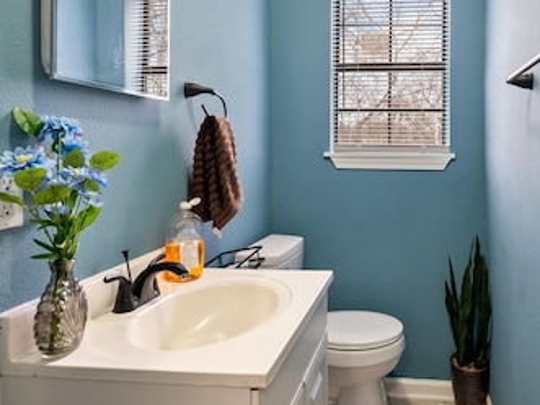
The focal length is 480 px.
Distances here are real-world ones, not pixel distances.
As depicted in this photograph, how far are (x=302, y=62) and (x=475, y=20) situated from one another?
0.91 meters

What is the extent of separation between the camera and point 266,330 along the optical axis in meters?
1.08

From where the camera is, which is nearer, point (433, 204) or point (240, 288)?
point (240, 288)

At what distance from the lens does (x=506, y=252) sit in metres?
1.71

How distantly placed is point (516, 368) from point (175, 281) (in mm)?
1181

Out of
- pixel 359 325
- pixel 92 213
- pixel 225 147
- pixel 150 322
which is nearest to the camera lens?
pixel 92 213

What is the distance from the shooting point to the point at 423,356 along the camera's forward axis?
2393mm

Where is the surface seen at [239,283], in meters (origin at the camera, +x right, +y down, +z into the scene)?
(-0.08, 0.23, 1.45)

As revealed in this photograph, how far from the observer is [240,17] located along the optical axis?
2.08 m

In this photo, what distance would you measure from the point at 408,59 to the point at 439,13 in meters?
0.28

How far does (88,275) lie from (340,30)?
1.76 metres

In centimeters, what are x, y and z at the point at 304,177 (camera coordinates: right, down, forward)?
(19, -13, 249)

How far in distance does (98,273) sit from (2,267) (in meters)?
0.28

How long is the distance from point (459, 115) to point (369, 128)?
469mm

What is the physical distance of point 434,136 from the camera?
7.67 feet

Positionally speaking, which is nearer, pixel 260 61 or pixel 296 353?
pixel 296 353

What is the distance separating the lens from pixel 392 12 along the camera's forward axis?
2.34 meters

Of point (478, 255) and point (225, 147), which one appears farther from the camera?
point (478, 255)

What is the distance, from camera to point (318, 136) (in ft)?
8.06

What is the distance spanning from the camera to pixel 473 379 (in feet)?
7.07

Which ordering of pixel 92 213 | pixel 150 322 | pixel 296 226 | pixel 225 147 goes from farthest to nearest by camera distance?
pixel 296 226, pixel 225 147, pixel 150 322, pixel 92 213

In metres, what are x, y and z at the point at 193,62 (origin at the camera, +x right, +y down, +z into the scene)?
(-0.25, -0.48, 1.69)

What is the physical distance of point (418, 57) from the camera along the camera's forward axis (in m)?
2.33
